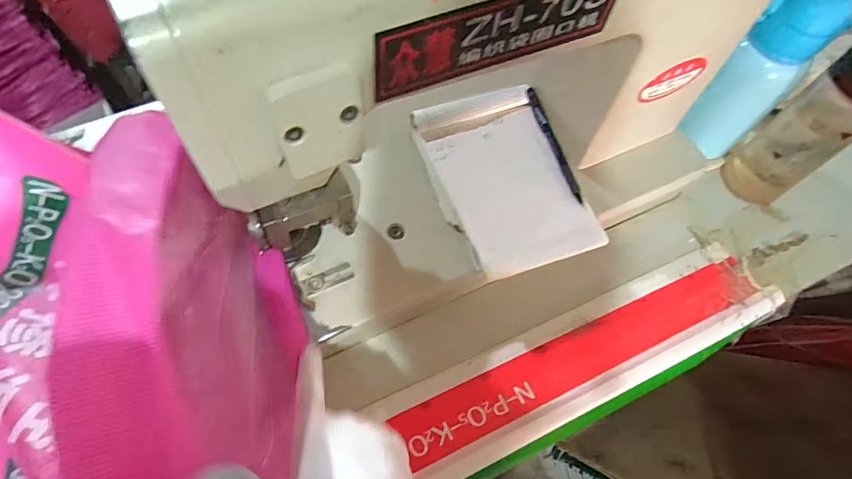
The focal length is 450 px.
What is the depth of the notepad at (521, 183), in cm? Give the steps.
Edges: (461, 99), (544, 265)
Physical size ≈ 18.5 cm
Size in pixels = √((544 - 461)² + (265 - 99)²) = 186 px
Depth = focal length × physical size / size in pixels = 450 × 18.5 / 186 = 44.8 cm
